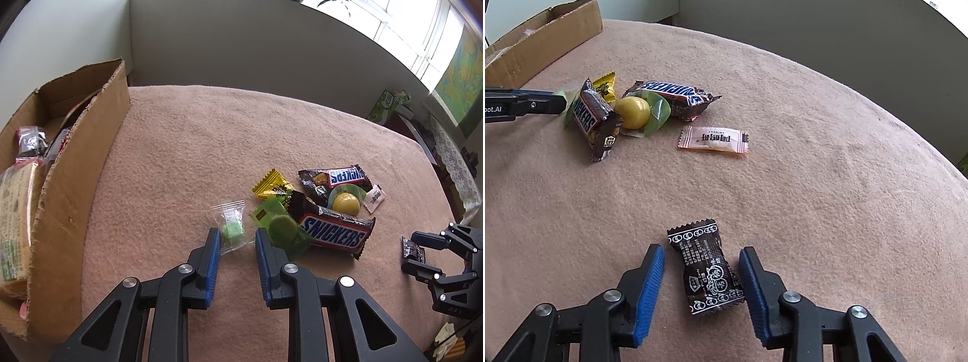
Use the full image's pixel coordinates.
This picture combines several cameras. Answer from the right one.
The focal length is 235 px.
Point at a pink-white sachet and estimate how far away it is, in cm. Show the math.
Pixel: (713, 138)
Edge pixels: (679, 136), (748, 142)
Apparent span = √((748 − 679)² + (142 − 136)²) = 69 px
Real span ≈ 5.1 cm
Distance from the camera = focal length × real span ÷ apparent span = 235 × 5.1 ÷ 69 = 17.4 cm
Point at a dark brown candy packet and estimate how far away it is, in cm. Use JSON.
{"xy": [707, 268], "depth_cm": 11.2}
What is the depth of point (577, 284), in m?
0.115
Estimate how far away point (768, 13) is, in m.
0.514
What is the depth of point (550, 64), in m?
0.253
